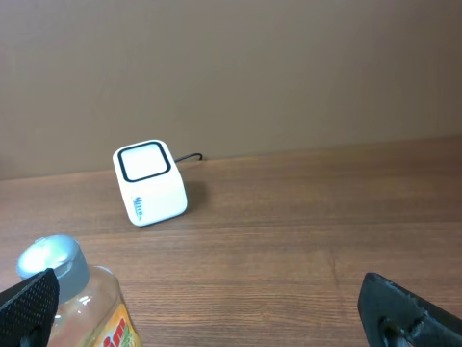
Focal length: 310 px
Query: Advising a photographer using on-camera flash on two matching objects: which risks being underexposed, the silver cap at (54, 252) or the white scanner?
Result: The white scanner.
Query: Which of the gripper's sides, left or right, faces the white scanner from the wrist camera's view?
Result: Left.
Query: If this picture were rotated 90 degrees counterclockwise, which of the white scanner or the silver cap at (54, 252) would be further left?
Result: The white scanner.
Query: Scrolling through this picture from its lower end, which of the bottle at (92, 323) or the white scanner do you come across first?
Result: The bottle.
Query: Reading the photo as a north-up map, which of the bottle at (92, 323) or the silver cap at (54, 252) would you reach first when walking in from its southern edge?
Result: The bottle.
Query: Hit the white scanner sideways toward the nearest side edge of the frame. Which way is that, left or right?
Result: Left.
